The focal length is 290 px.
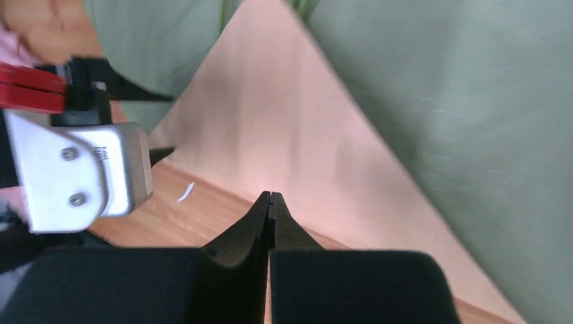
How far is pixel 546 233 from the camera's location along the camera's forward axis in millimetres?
168

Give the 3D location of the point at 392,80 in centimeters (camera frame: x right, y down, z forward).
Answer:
(7.2, -5.3, 19.1)

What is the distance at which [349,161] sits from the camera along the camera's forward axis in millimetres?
213

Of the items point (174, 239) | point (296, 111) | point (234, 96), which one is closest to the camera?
point (296, 111)

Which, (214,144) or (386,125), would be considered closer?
(386,125)

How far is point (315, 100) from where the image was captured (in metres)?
0.216

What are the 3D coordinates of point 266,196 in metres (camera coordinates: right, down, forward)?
(-0.008, 0.017, 0.132)

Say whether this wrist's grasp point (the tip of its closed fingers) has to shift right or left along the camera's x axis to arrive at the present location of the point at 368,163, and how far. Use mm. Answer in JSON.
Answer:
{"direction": "right", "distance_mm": 66}

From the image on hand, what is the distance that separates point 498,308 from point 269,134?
19.8 cm

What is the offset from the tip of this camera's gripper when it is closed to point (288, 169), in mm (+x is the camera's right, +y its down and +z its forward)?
(10, -12, 89)

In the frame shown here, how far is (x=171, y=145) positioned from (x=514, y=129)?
0.279 m

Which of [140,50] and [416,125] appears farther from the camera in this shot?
[140,50]

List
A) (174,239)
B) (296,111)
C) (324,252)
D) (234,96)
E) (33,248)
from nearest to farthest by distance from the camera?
(324,252), (296,111), (234,96), (174,239), (33,248)

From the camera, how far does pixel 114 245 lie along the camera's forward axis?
37.9cm

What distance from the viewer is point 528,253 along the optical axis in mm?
173

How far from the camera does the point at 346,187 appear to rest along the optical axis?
0.218 metres

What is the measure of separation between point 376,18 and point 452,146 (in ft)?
0.315

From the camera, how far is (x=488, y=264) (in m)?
0.184

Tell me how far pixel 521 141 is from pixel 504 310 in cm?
10.9

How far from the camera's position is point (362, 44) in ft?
0.642

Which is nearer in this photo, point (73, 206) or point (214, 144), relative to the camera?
point (73, 206)

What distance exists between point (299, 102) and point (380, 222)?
0.108 m

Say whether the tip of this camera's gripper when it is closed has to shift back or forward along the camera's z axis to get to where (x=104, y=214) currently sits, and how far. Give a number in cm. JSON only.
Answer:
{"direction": "back", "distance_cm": 2.3}

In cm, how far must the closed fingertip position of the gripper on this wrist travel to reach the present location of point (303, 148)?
8.7

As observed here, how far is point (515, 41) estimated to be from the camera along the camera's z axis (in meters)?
0.159

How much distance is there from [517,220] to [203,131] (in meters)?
0.246

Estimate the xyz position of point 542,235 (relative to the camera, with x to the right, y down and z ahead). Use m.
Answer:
(0.152, 0.044, 0.169)
